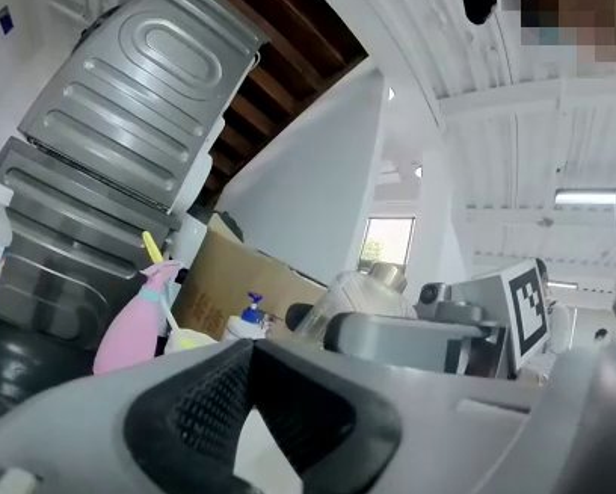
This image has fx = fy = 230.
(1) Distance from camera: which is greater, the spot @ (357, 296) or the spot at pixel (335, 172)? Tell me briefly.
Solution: I think the spot at pixel (335, 172).
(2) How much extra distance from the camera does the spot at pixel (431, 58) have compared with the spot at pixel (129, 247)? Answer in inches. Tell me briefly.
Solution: It's 34.9 inches farther away.
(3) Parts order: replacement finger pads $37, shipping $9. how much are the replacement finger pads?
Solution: The replacement finger pads are $37.
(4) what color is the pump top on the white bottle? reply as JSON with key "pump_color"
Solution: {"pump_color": "blue"}
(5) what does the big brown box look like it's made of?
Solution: Cardboard
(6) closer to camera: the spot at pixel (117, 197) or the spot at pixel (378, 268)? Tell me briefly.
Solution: Should be the spot at pixel (378, 268).
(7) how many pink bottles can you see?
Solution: There is one pink bottle.
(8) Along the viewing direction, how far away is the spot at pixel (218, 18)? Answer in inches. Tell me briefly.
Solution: The depth is 21.6 inches.
